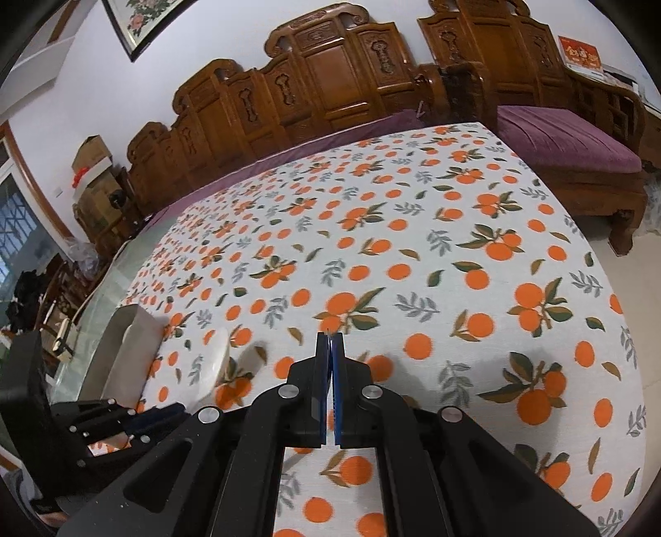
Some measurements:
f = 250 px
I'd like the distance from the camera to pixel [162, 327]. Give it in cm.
31.0 cm

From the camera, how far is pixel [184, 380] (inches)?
9.2 in

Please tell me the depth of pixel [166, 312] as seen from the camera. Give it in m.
0.342 m

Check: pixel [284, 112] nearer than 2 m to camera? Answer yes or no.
yes

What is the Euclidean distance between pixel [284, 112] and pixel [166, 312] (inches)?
43.5 in

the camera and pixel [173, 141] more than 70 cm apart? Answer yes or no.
yes

